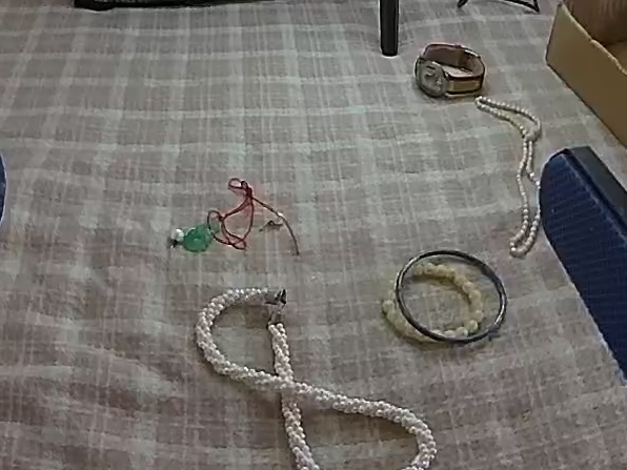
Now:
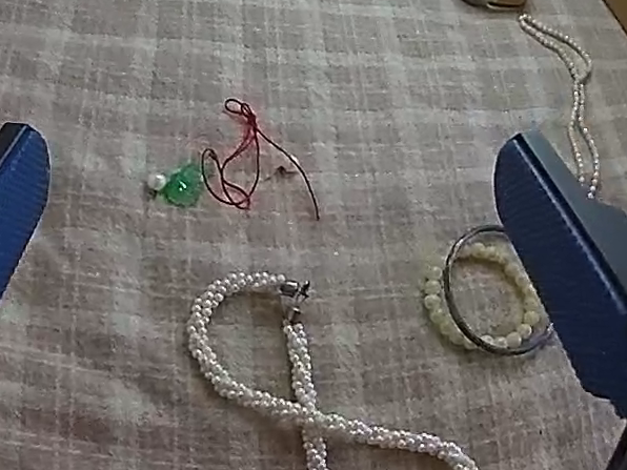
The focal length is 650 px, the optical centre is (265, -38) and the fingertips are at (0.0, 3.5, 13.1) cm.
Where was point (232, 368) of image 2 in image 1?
[229, 355]
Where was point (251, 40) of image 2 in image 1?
[251, 139]
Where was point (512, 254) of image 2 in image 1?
[460, 270]
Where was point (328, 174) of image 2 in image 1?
[308, 223]
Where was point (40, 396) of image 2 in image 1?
[85, 375]
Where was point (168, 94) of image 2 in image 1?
[188, 179]
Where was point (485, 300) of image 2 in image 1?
[436, 304]
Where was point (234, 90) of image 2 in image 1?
[237, 173]
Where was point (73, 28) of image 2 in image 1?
[117, 142]
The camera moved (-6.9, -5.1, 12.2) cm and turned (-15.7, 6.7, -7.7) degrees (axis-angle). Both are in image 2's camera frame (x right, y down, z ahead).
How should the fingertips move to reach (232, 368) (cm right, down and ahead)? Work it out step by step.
In image 1: (229, 355)
Lens distortion: large, but it mostly cancels out here
Without the rotation = (229, 355) rotated by (15.7, -6.7, 7.7) degrees = (124, 134)
Disparity in y = 134 − 368 = -234 px
Pixels from centre = 134 − (-38) = 172 px
Depth = (focal length × move down − pixels from centre × move ahead) / disparity = (650 × (-5.1) − 172 × 12.2) / (-234) = (-3315 − 2098.4) / (-234) = -5413.4 / (-234) = 23.1 cm
Right of the camera ≈ -1.4 cm
Down from the camera ≈ 16.9 cm
Offset = (right, down, depth) − fingertips = (-1.4, 16.9, 23.1) − (0.0, 3.5, 13.1) = (-1.4, 13.4, 10.0) cm
Would the fingertips close on that exact spot? no
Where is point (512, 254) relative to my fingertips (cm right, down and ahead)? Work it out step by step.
In image 1: (460, 270)
Lens distortion: too large to triangulate
Depth ≈ 28.9 cm
Right of the camera ≈ 12.6 cm
Down from the camera ≈ 14.9 cm
Offset = (right, down, depth) − fingertips = (12.6, 14.9, 28.9) − (0.0, 3.5, 13.1) = (12.6, 11.4, 15.8) cm
Would the fingertips close on that exact spot? no
